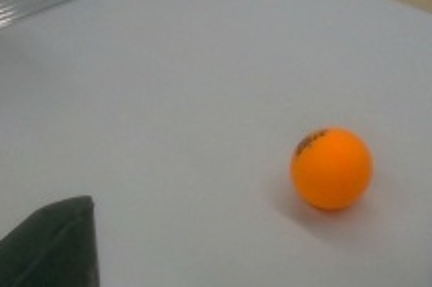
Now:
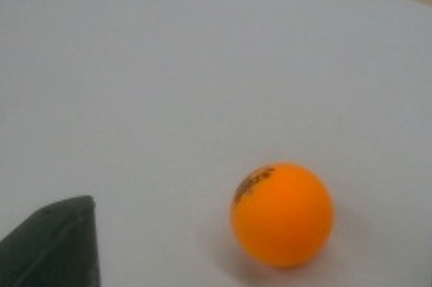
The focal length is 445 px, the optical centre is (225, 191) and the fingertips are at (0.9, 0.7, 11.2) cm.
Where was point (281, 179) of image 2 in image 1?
[333, 138]
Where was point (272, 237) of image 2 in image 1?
[324, 183]
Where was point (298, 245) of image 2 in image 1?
[345, 189]
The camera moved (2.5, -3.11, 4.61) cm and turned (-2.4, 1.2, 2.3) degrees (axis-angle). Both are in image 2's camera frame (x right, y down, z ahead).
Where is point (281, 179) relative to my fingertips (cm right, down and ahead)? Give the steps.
Match in image 1: (333, 138)
Lens distortion: small
Corrected for the turn = (333, 138) rotated by (2.4, -1.2, -2.3) degrees = (321, 115)
Disparity in y = 115 - 179 = -64 px
Pixels from centre = 115 - 191 = -76 px
Depth = (focal length · move down - pixels from centre · move ahead) / disparity = (445 · (-3.11) - (-76) · 4.61) / (-64) = (-1383.95 - (-350.36)) / (-64) = -1033.59 / (-64) = 16.1 cm
Right of the camera = (x - centre x) · depth / focal length = (281 - 225) · 16.1 / 445 = 2.0 cm
Down from the camera = (y - centre y) · depth / focal length = (179 - 191) · 16.1 / 445 = -0.4 cm
From the fingertips = (right, down, depth) - fingertips = (2.0, -0.4, 16.1) - (0.9, 0.7, 11.2) = (1.1, -1.1, 4.9) cm
Would the fingertips close on that exact spot? no
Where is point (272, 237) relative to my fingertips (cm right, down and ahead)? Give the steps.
Match in image 1: (324, 183)
Lens distortion: small
Corrected for the turn = (324, 183) rotated by (2.4, -1.2, -2.3) degrees = (314, 161)
Disparity in y = 161 - 237 = -76 px
Pixels from centre = 161 - 191 = -30 px
Depth = (focal length · move down - pixels from centre · move ahead) / disparity = (445 · (-3.11) - (-30) · 4.61) / (-76) = (-1383.95 - (-138.3)) / (-76) = -1245.65 / (-76) = 16.4 cm
Right of the camera = (x - centre x) · depth / focal length = (272 - 225) · 16.4 / 445 = 1.7 cm
Down from the camera = (y - centre y) · depth / focal length = (237 - 191) · 16.4 / 445 = 1.7 cm
From the fingertips = (right, down, depth) - fingertips = (1.7, 1.7, 16.4) - (0.9, 0.7, 11.2) = (0.8, 1.0, 5.2) cm
Would the fingertips close on that exact spot? no
